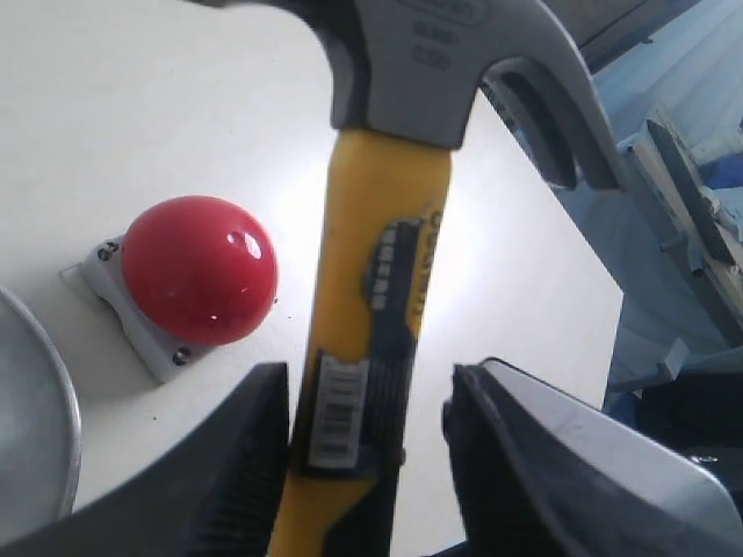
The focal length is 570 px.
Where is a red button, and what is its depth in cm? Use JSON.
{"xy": [199, 270], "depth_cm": 29.2}
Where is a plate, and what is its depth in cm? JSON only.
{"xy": [29, 431], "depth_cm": 25.7}
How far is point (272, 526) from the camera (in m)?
0.105
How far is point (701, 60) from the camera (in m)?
2.589
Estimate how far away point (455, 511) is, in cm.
43.1
